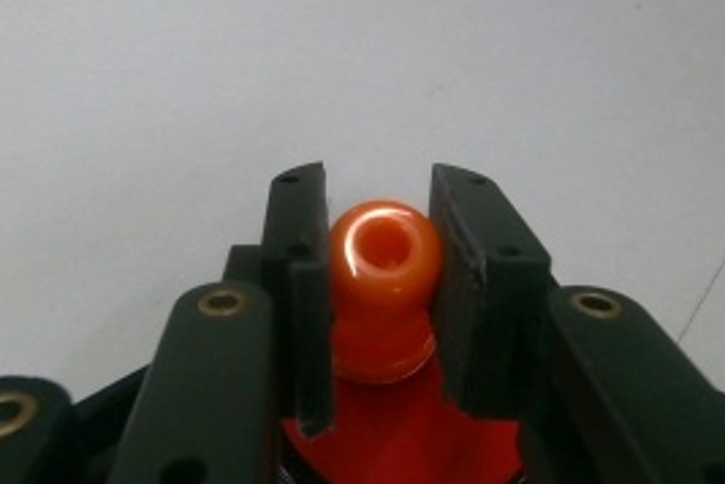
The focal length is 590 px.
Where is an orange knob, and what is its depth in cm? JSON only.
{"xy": [386, 243], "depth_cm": 9.7}
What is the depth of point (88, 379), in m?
0.12
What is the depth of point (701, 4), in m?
0.19
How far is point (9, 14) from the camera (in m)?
0.18
